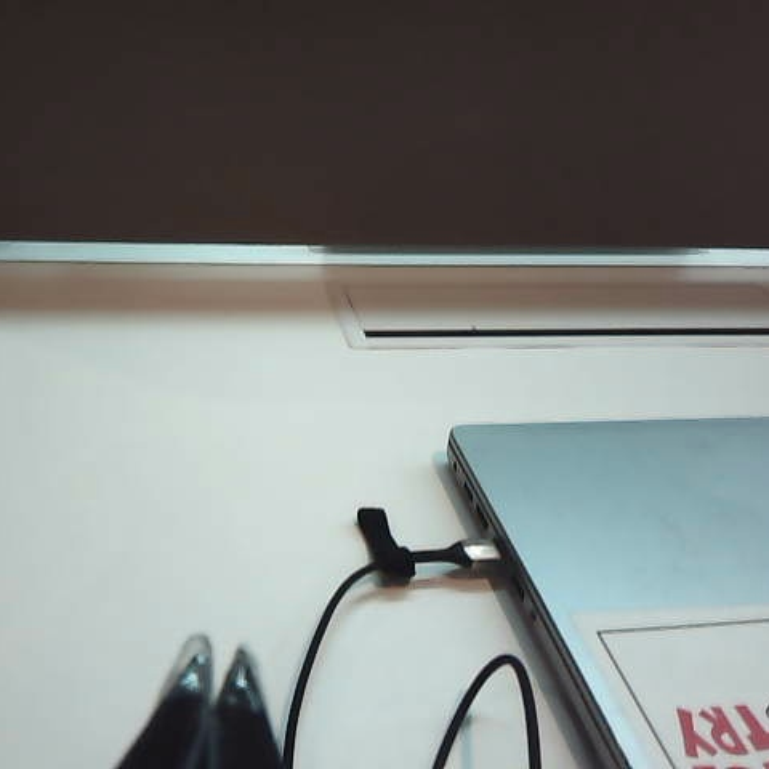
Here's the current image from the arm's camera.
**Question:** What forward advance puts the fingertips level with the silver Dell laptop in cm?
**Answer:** The silver Dell laptop: 19.1 cm.

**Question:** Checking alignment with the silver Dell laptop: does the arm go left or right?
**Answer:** Right, I think.

